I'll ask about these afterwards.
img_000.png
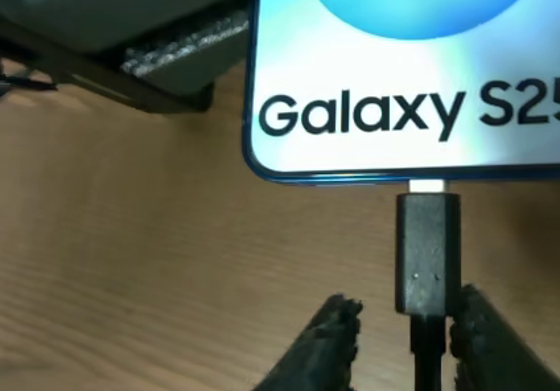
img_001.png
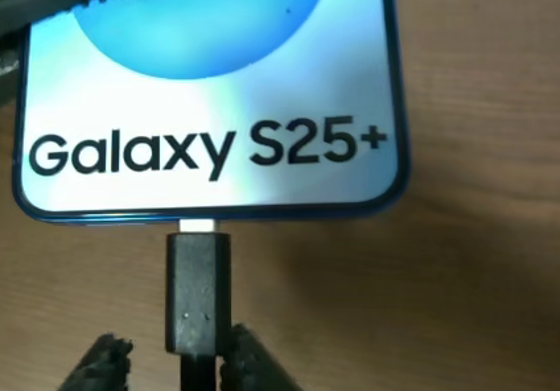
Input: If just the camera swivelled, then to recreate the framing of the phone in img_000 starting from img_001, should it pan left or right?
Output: Left.
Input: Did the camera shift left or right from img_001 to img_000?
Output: Left.
